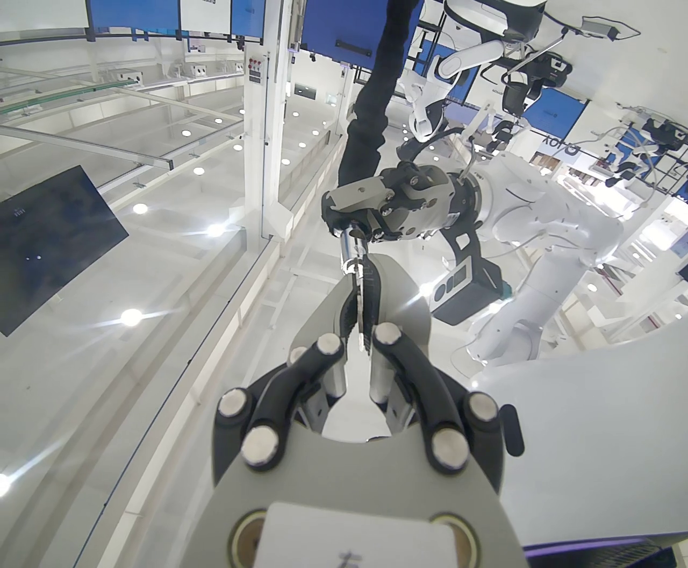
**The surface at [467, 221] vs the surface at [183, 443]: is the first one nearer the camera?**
Yes.

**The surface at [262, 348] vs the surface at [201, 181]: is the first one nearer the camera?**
Yes.

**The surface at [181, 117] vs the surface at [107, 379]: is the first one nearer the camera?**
No.

